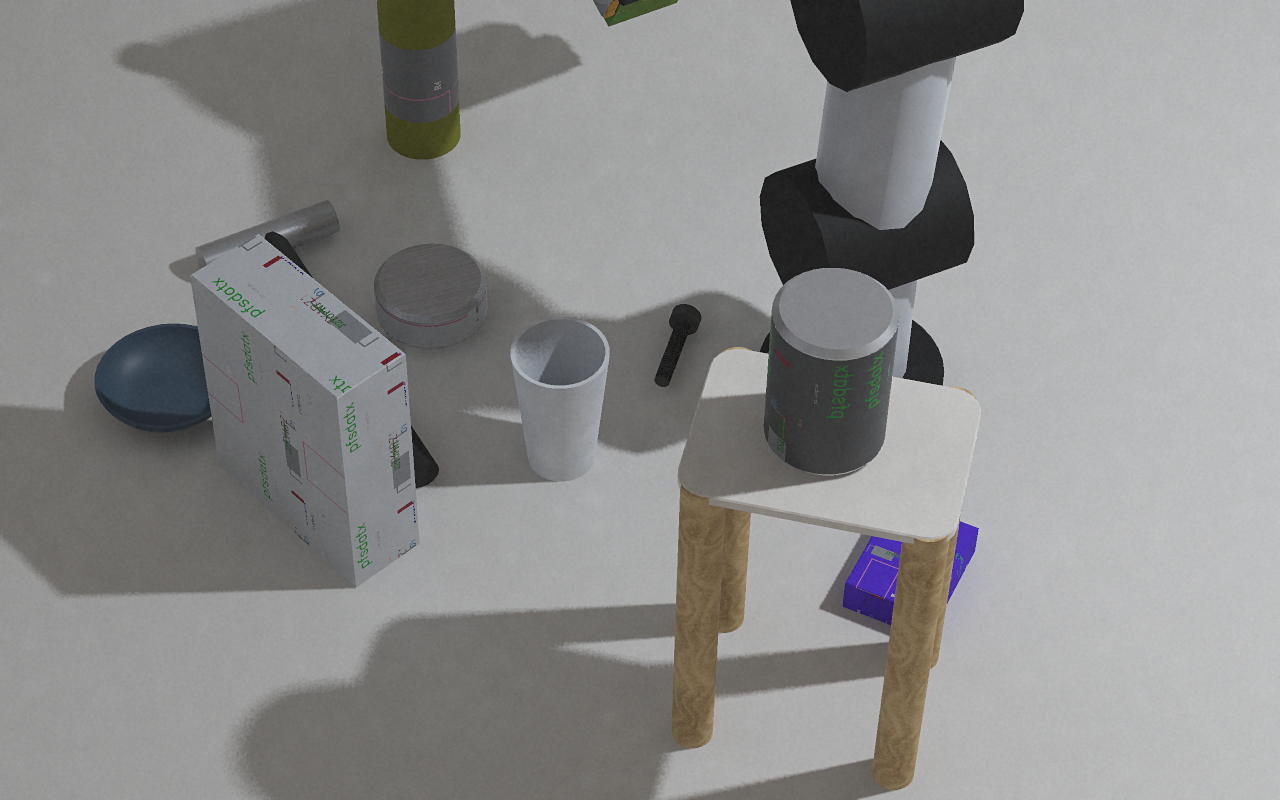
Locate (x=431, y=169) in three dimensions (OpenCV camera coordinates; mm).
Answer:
(-167, -185, 2205)

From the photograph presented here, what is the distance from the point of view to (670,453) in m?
2.005

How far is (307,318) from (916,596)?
45.4 cm

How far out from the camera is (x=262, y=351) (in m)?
1.821

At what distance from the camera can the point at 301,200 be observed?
2.179m

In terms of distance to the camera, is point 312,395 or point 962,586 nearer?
point 312,395

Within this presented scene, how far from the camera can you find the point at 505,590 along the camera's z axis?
191.8 cm

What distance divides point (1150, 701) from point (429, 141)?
0.740 metres

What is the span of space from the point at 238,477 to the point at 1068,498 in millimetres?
598

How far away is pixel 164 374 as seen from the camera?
6.711ft

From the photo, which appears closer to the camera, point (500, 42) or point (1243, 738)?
point (1243, 738)

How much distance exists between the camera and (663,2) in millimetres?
2177

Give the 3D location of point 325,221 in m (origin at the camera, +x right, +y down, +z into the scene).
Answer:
(-0.244, -0.139, 2.133)

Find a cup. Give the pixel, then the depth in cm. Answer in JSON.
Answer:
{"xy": [560, 393], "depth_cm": 190.1}

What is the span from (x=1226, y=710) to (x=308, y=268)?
2.537 feet

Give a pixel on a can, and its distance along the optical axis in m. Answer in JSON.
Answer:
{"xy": [830, 370], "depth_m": 1.577}

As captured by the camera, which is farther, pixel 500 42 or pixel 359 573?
pixel 500 42

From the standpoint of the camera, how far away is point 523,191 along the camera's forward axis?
7.181ft

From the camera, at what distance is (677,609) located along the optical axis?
1733mm
